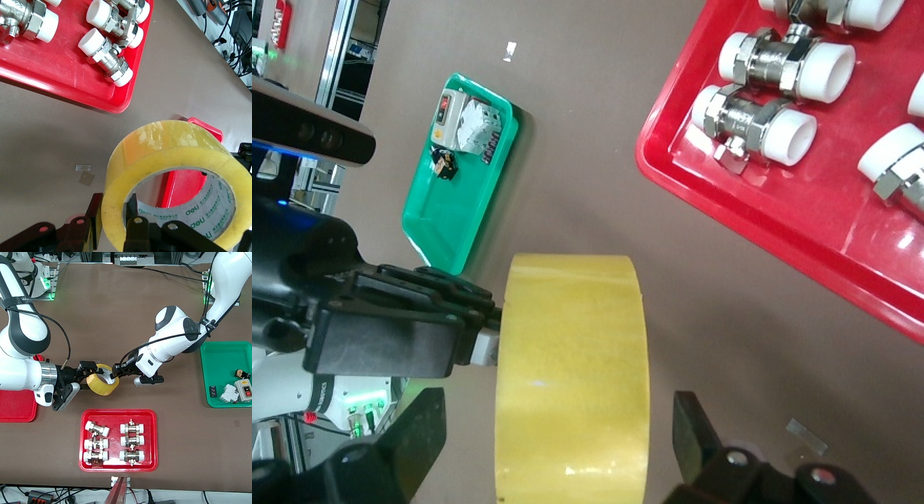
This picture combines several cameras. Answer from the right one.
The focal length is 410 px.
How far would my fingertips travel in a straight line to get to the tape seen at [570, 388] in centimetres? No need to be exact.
4
